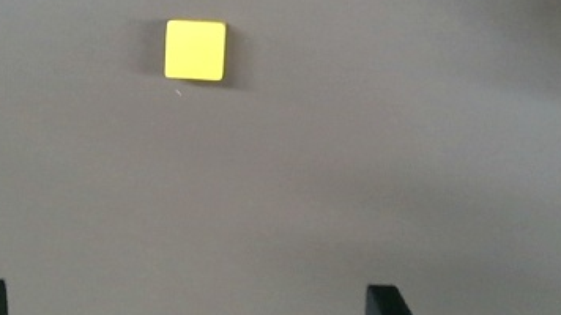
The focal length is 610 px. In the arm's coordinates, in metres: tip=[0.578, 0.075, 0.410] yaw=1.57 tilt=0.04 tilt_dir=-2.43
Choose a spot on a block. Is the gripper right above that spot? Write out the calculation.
Block: at (196, 49)
Spot straight below the gripper: (227, 103)
Gap right in the picture ≈ -0.024 m
Gap up in the picture ≈ 0.052 m
Picture right, in the arm's axes = (cos(yaw), sin(yaw)) = (cos(1.57), sin(1.57)) = (0.001, 1.000)
Picture up, in the arm's axes = (-sin(yaw), cos(yaw)) = (-1.000, 0.001)
Move = gap right × picture right + gap up × picture up = -0.024 × (0.001, 1.000) + 0.052 × (-1.000, 0.001) = (-0.052, -0.024) m
New position = tip + move = (0.578, 0.075) + (-0.052, -0.024) = (0.526, 0.051) m
Length of the move = √((-0.052)² + (-0.024)²) = 0.057 m
Lined up (within 0.02 m)? 0.057 ≥ 0.02, so no
